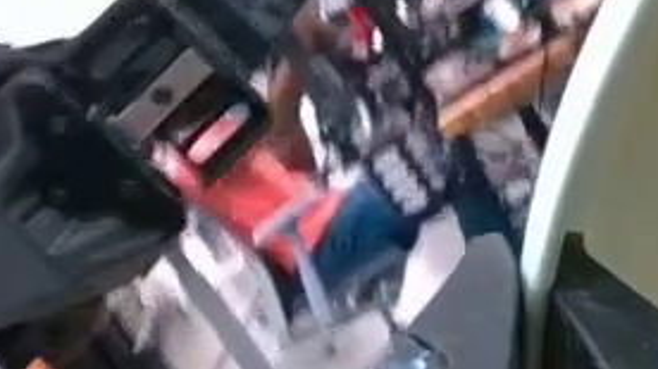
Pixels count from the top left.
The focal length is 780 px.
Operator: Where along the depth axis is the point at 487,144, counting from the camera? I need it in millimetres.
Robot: 2036 millimetres
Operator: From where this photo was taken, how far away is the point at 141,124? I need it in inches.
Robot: 9.3 inches
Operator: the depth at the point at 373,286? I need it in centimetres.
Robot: 219.3 centimetres
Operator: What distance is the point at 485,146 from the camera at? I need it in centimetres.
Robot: 203.5 centimetres
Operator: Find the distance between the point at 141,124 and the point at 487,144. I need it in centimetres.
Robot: 186.6 centimetres
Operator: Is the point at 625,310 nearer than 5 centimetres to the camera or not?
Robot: nope
